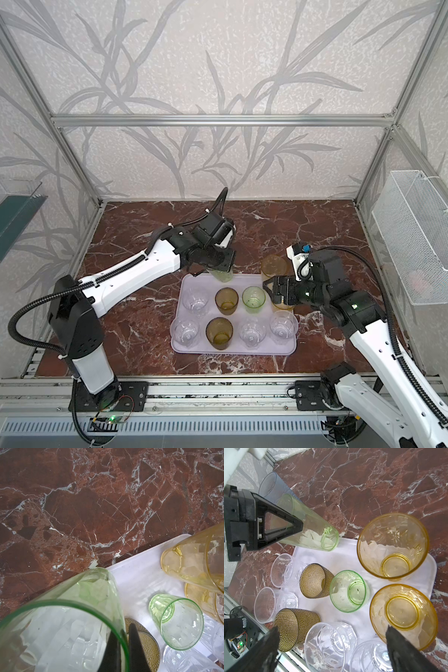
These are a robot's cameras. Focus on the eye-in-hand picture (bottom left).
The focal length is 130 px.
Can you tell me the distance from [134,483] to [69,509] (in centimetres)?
14.6

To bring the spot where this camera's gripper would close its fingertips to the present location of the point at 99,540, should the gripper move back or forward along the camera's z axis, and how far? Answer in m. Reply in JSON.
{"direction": "forward", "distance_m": 0.165}

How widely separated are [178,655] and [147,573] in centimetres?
18.3

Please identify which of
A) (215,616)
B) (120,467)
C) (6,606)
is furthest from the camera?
(120,467)

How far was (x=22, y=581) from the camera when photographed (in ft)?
0.814

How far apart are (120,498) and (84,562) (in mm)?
146

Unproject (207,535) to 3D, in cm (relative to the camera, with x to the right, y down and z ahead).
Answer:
(10.7, -2.6, 12.7)

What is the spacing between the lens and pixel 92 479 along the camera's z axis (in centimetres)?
26.2

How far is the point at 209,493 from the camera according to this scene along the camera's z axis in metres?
0.279

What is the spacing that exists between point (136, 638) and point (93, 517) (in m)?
0.228

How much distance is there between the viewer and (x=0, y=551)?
248 mm

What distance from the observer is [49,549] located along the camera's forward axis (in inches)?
9.95

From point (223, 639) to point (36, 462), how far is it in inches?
17.62

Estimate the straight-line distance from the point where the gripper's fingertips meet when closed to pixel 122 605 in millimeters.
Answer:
164

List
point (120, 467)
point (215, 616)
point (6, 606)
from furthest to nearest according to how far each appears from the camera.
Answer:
1. point (120, 467)
2. point (6, 606)
3. point (215, 616)

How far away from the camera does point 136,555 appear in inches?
9.77

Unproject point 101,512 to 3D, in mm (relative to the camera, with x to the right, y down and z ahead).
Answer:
(-20, -91, 261)

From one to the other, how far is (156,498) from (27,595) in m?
0.314

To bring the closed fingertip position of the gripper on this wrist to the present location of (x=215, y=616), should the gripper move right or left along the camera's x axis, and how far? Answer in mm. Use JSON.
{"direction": "right", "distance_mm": 149}

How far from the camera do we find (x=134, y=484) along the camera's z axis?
268 mm

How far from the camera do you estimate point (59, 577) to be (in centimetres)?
25.2

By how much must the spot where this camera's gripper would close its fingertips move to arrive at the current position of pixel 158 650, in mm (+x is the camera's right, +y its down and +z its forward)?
(56, 73, 82)

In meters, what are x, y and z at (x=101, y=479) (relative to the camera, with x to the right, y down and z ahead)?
(-0.021, -0.156, 0.264)

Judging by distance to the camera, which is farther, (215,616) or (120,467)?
(120,467)

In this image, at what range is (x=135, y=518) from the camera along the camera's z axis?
26.6 cm

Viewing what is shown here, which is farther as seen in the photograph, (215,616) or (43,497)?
(43,497)
